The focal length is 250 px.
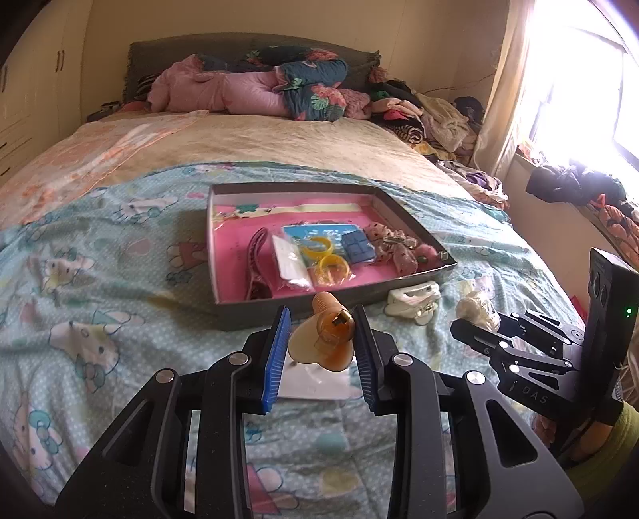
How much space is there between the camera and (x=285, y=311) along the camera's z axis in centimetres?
11.5

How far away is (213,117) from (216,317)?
1060 mm

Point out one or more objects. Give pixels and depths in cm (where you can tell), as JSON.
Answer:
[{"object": "Hello Kitty bedspread", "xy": [100, 280]}, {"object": "headboard", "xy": [248, 48], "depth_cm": 133.1}, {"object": "white hair clip", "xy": [415, 300], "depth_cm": 24.7}, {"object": "pale clip", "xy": [477, 310], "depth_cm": 16.2}, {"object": "amber spiral hair clip", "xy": [334, 323], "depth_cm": 11.0}, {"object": "white earring card", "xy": [316, 383], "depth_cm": 17.7}]

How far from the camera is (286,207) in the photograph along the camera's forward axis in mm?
390

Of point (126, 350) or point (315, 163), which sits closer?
point (126, 350)

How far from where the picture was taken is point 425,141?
5.038 feet

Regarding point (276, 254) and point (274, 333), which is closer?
point (274, 333)

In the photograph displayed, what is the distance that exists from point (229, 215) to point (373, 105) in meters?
1.69

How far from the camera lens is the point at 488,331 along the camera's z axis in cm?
14.7

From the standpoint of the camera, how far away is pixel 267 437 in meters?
0.14

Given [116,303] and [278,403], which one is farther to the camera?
[116,303]

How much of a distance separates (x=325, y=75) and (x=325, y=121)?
30.1 centimetres

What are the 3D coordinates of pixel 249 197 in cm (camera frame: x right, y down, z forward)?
(-10.8, -8.9, 36.9)

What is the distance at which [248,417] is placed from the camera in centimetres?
15.0

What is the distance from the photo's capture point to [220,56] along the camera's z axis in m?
1.31

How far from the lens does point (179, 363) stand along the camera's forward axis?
16.1cm

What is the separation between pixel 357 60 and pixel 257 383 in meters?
2.28

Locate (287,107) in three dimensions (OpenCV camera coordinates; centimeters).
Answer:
(-15.6, -72.8, 105.6)
